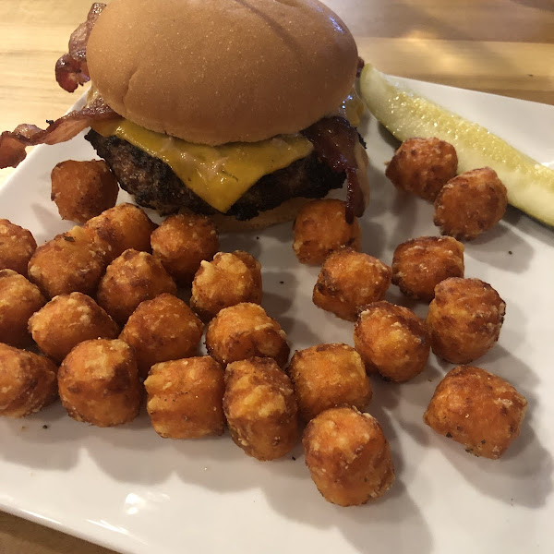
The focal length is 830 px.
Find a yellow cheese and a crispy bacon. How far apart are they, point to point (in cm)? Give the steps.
Yellow cheese: at (223, 159), depth: about 31.4 cm
Crispy bacon: at (340, 157), depth: about 31.9 cm
Gap in the image plane: about 4.5 cm
Depth gap = 31.9 - 31.4 = 0.5 cm
Distance = sqrt(gap in the image plane^2 + depth gap^2) = sqrt(4.5^2 + 0.5^2) = 4.5 cm
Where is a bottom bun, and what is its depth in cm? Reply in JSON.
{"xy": [260, 219], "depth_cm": 34.4}
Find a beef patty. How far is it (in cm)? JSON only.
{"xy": [177, 195], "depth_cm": 32.5}
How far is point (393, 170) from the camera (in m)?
0.353
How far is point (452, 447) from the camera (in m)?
0.274
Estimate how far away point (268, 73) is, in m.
0.303
